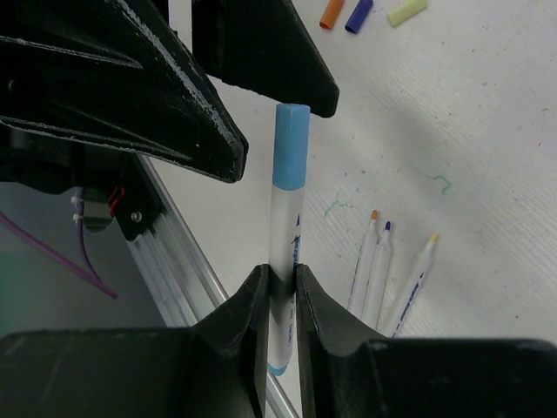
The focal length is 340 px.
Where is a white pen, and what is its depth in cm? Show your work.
Location: (285, 239)
Edges: (269, 238), (299, 240)
Size in the image = sqrt((299 - 269)^2 + (240 - 238)^2) = 30 px
True size ≈ 1.2 cm
Depth = focal length * true size / size in the image = 340 * 1.2 / 30 = 13.6 cm
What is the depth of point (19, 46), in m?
0.09
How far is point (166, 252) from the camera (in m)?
0.41
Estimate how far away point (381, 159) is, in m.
0.29
